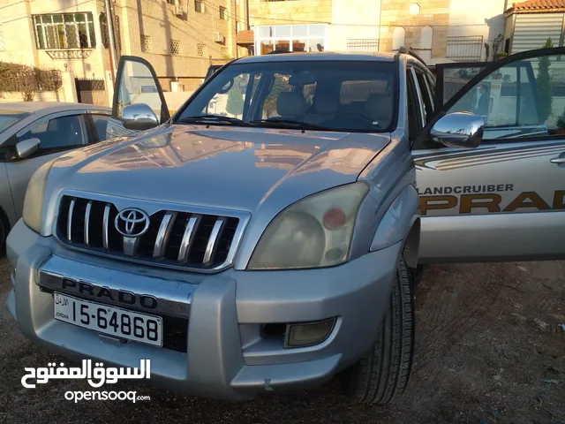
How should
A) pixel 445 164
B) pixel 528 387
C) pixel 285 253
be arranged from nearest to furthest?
1. pixel 285 253
2. pixel 528 387
3. pixel 445 164

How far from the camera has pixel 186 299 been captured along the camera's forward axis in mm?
1560

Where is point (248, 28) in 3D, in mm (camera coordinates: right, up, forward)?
(-3319, 17888, 44906)

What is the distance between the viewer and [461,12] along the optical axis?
82.9 ft

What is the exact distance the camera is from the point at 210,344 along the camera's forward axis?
5.07 feet

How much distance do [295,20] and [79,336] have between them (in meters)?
26.9

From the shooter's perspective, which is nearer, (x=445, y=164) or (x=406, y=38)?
(x=445, y=164)

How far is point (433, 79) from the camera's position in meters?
4.14

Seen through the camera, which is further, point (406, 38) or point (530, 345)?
point (406, 38)

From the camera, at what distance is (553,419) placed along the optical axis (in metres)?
2.17

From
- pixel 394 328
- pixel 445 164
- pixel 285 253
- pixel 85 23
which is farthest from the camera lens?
pixel 85 23

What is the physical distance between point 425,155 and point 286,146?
3.41ft

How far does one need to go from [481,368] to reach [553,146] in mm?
1461

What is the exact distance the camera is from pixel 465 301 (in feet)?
11.3

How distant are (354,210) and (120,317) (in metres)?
0.95

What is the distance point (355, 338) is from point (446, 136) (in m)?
1.35

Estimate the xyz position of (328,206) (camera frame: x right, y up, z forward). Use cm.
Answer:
(17, 2, 169)

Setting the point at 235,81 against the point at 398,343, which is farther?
the point at 235,81

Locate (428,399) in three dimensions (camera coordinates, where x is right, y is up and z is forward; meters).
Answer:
(0.73, -0.94, 2.30)

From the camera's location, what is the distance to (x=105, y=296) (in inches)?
66.5

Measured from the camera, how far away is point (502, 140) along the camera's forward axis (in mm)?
2941

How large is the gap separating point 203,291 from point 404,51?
274 cm

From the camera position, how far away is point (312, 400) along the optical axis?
7.59ft
